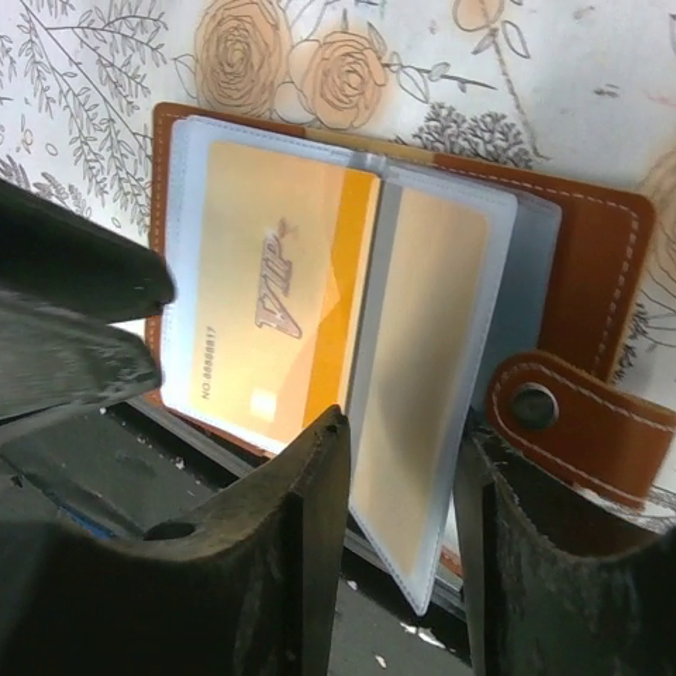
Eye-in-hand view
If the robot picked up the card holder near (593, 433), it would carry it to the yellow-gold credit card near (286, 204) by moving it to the left in the frame.
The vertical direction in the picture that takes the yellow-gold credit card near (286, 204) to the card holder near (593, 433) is down.
